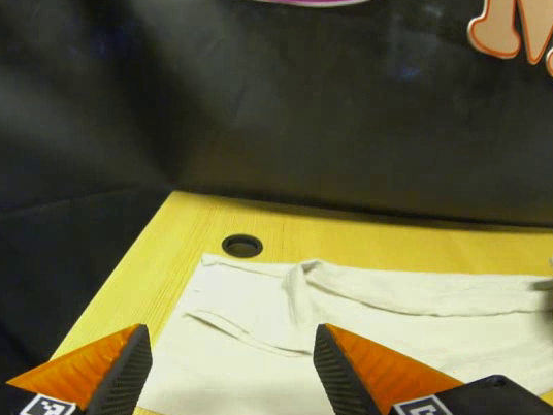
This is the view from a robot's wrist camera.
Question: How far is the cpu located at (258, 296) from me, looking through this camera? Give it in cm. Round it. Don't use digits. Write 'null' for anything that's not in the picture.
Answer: null

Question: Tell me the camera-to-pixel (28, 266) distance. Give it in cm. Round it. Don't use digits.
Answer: Forty centimetres

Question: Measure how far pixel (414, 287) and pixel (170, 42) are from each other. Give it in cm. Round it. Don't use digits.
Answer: Forty-six centimetres

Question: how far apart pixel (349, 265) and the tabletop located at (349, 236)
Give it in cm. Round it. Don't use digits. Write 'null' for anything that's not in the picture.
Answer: Seven centimetres

